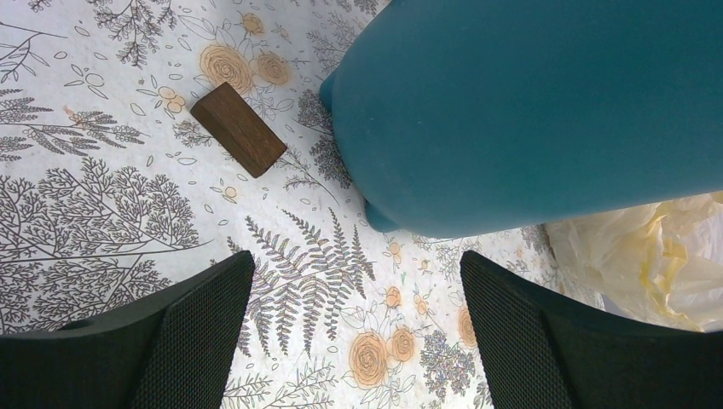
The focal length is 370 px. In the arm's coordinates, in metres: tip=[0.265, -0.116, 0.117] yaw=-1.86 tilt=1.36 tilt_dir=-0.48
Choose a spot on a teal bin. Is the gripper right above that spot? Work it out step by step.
Teal bin: pixel (528, 111)
Spot straight below the gripper: (238, 291)
Gap right in the picture ≈ 0.067 m
Gap up in the picture ≈ 0.078 m
Picture right, in the arm's axes = (cos(yaw), sin(yaw)) = (cos(-1.86), sin(-1.86)) = (-0.285, -0.958)
Picture up, in the arm's axes = (-sin(yaw), cos(yaw)) = (0.958, -0.285)
Move = gap right * picture right + gap up * picture up = 0.067 * (-0.285, -0.958) + 0.078 * (0.958, -0.285) = (0.056, -0.086) m
Goal = tip + move = (0.265, -0.116) + (0.056, -0.086) = (0.321, -0.202) m
Length of the move = sqrt(0.056^2 + (-0.086)^2) = 0.103 m
Lined up (within 0.02 m)? 0.103 >= 0.02, so no
